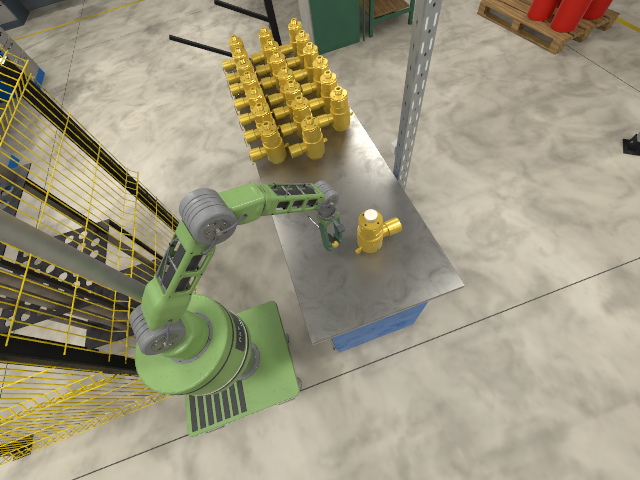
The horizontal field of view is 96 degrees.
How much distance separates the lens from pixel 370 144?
169.9 cm

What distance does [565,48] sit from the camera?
10.449 ft

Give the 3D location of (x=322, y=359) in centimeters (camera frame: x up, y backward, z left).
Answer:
(-81.7, -196.9, -1.7)

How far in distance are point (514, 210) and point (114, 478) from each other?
3370mm

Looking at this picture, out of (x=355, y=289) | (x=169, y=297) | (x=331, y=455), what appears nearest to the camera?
(x=169, y=297)

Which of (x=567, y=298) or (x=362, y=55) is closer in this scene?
(x=567, y=298)

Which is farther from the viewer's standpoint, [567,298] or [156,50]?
[156,50]

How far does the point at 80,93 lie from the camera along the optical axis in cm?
408.5

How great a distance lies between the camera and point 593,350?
1788 mm

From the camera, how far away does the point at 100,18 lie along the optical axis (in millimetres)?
5272

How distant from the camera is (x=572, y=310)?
1.91m

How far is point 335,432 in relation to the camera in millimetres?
1759

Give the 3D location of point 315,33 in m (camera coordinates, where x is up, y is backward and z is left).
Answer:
(2.531, -3.527, 0.055)

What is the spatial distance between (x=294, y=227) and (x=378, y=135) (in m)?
1.89

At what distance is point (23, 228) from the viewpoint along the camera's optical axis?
0.60 metres

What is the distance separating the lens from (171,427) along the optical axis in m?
1.89

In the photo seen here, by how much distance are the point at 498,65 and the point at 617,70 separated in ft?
3.59

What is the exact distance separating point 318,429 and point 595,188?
109.73 inches

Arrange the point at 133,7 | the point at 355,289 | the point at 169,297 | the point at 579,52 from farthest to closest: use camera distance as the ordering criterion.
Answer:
the point at 133,7 > the point at 579,52 > the point at 355,289 > the point at 169,297

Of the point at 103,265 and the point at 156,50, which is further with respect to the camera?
the point at 156,50

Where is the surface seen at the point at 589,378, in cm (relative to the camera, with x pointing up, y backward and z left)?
(-82.9, -172.2, -161.3)

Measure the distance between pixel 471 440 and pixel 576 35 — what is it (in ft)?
13.38

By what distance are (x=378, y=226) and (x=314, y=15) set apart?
339.7 centimetres
